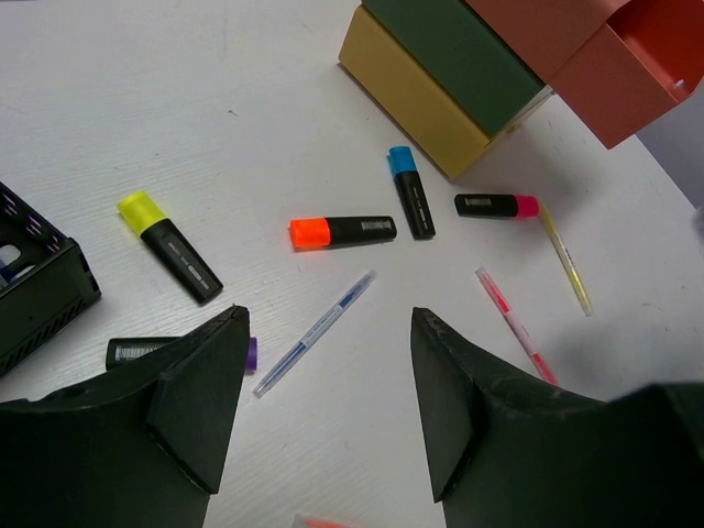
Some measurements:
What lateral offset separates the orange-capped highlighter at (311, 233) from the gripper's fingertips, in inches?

Estimate: 1.0 in to the left.

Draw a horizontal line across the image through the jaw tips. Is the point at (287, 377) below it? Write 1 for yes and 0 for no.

1.

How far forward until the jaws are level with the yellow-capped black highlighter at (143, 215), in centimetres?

16.8 cm along the approach axis.

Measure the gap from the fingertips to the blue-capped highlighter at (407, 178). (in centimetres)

Around 33.1 cm to the blue-capped highlighter at (407, 178).

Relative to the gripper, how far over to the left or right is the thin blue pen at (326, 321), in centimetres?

I'd say 1.1 cm to the left.

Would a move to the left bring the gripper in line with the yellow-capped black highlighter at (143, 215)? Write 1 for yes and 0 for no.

1

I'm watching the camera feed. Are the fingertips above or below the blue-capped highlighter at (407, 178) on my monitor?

The fingertips appear below the blue-capped highlighter at (407, 178) in the frame.

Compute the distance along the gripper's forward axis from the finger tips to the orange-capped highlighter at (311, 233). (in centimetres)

18.8 cm ahead.

